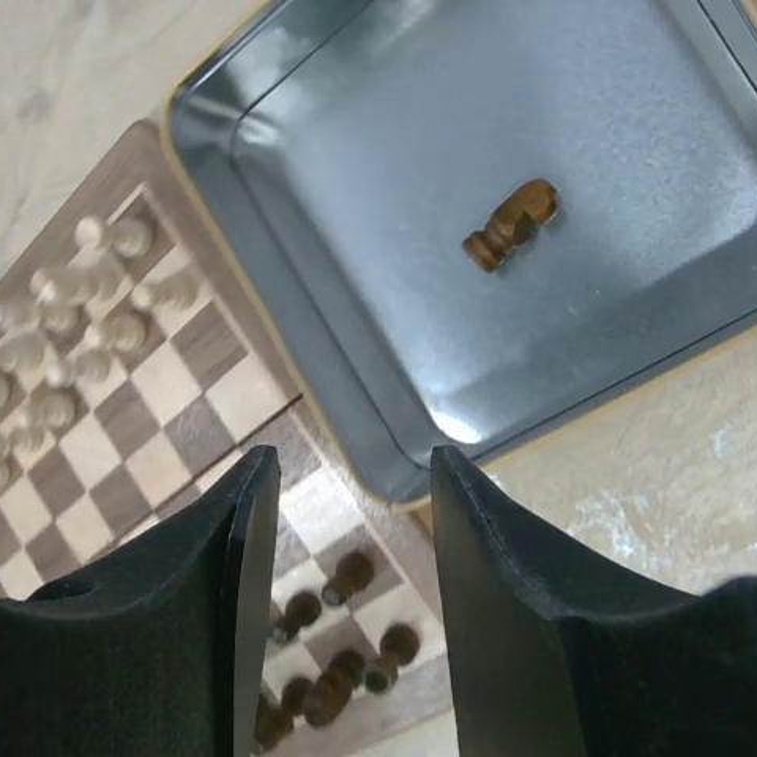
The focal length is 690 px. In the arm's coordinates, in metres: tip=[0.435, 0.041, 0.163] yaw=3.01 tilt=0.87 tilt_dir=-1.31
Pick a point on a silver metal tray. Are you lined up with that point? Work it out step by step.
Silver metal tray: at (374, 111)
Going straight down, the gripper lands at: (503, 389)
Error right in the image ~ -0.055 m
Error up in the image ~ 0.115 m
Image right, in the arm's axes = (cos(yaw), sin(yaw)) = (cos(3.01), sin(3.01)) = (-0.991, 0.131)
Image up, in the arm's axes = (-sin(yaw), cos(yaw)) = (-0.131, -0.991)
Move = error right * image right + error up * image up = -0.055 * (-0.991, 0.131) + 0.115 * (-0.131, -0.991) = (0.039, -0.121) m
New position = tip + move = (0.435, 0.041) + (0.039, -0.121) = (0.474, -0.080) m
Length of the move = sqrt(0.039**2 + (-0.121)**2) = 0.127 m
Lined up (within 0.02 m)? 0.127 >= 0.02, so no
